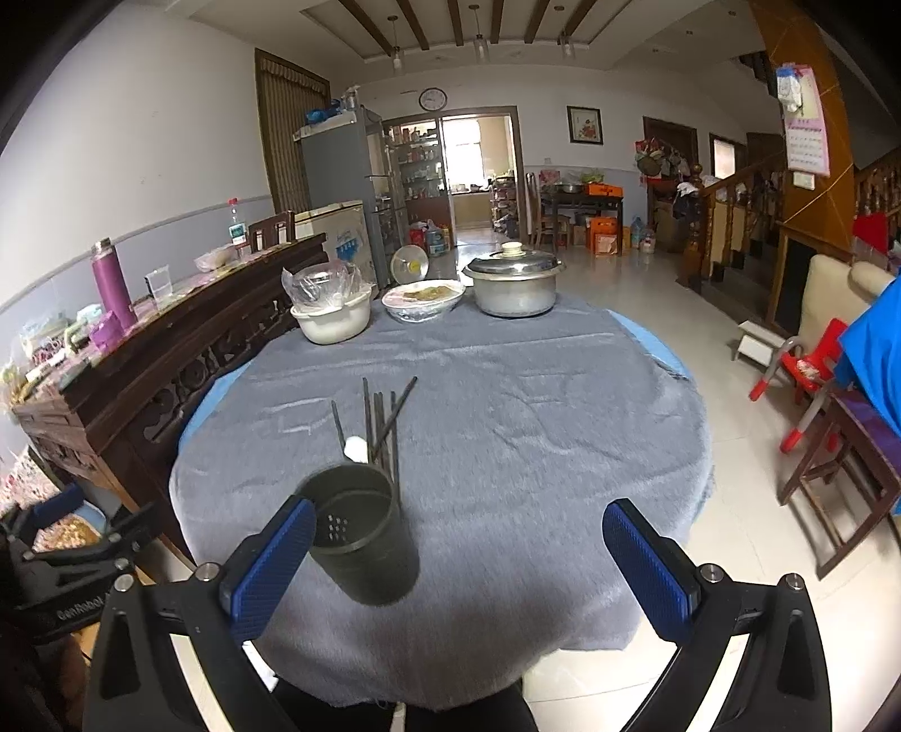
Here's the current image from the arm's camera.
1. Suppose a half-photo thumbnail must include the part of the dark wooden sideboard at (161, 367). Which half, right or left, should it show?
[a] right
[b] left
[b]
2. In a per-half count of items, which half's total, right or left, does the dark wooden sideboard at (161, 367) add to?
[a] left
[b] right
[a]
